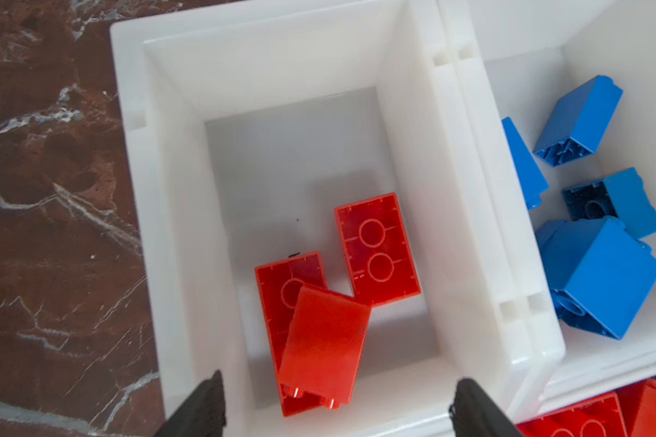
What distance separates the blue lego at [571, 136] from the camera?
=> The camera is 0.186m from the blue lego at [571, 136].
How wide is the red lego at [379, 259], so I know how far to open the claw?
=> The red lego at [379, 259]: about 0.031m.
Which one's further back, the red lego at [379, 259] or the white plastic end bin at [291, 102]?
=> That's the white plastic end bin.
